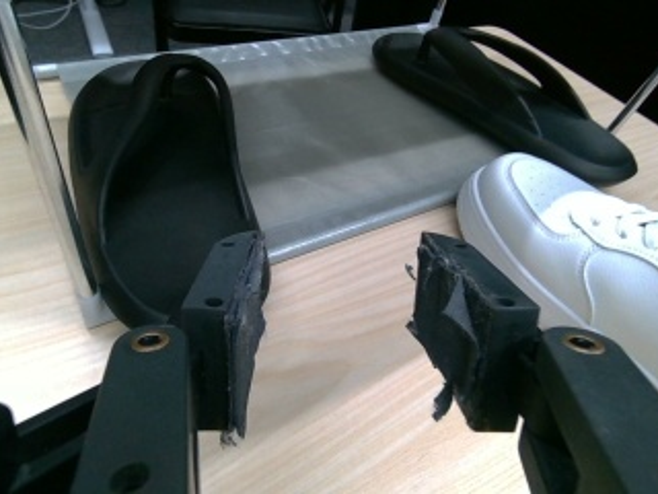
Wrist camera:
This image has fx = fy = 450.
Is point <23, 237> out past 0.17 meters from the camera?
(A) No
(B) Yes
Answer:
(B)
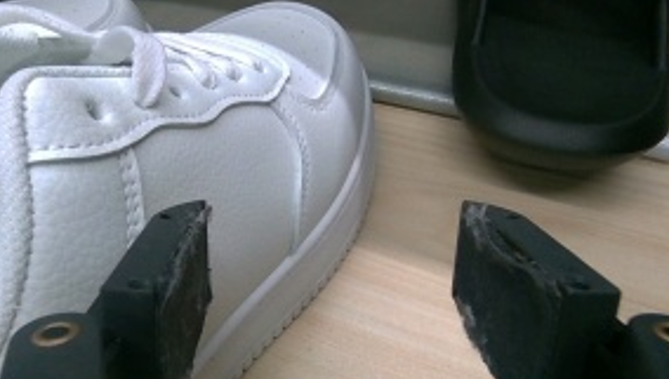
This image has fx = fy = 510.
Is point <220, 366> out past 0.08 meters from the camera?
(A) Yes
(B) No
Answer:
(A)
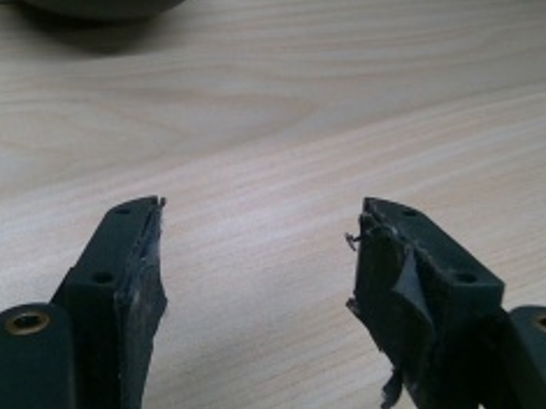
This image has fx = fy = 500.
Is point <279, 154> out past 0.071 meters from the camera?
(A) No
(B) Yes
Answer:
(B)
